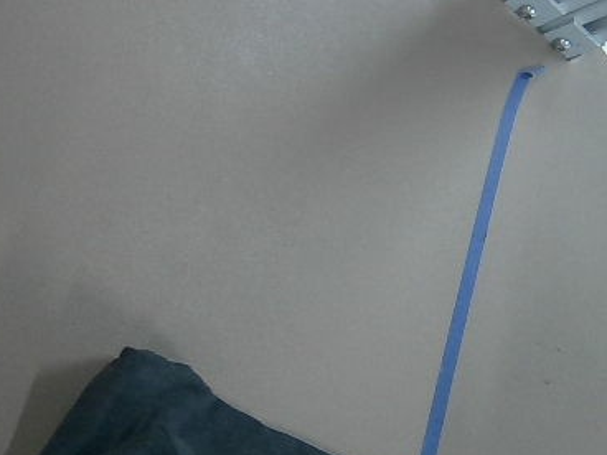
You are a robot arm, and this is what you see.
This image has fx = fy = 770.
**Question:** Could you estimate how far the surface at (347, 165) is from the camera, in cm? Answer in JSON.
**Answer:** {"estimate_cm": 36.1}

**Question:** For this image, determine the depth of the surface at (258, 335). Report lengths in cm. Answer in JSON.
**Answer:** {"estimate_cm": 31.7}

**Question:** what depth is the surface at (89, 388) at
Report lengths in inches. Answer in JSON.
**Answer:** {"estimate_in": 10.2}

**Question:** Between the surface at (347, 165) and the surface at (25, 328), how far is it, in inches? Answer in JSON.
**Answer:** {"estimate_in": 6.6}

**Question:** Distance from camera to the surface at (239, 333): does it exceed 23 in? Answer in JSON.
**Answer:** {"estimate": false}

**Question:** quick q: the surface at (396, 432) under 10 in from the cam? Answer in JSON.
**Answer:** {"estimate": false}

